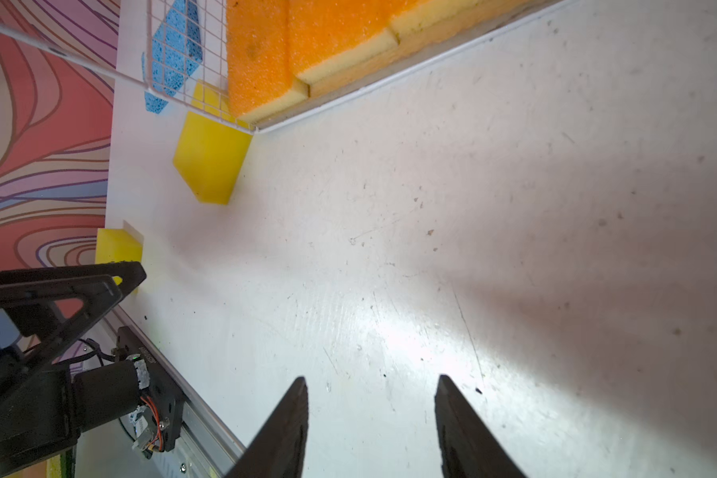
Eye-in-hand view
Please find the distance between the orange rectangular foam sponge at <341, 32> and the gripper's fingertips. -> The fingertips are 16.8 centimetres from the orange rectangular foam sponge at <341, 32>.
